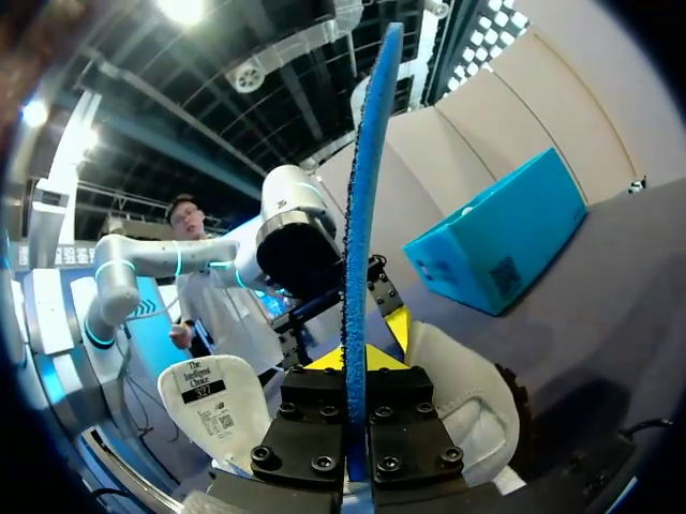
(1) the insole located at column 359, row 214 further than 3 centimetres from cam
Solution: Yes.
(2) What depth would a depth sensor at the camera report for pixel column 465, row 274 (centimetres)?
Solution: Roughly 28.9 centimetres.
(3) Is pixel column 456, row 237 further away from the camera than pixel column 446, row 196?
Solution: No.
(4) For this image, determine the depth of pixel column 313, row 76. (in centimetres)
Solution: Roughly 345.1 centimetres.
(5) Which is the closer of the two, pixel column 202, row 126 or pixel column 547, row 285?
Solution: Pixel column 547, row 285.
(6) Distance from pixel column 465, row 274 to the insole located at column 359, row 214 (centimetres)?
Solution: Roughly 26.9 centimetres.
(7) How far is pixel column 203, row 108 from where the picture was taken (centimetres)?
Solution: Roughly 273.4 centimetres.
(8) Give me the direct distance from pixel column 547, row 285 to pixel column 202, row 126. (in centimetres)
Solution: Roughly 522.1 centimetres.
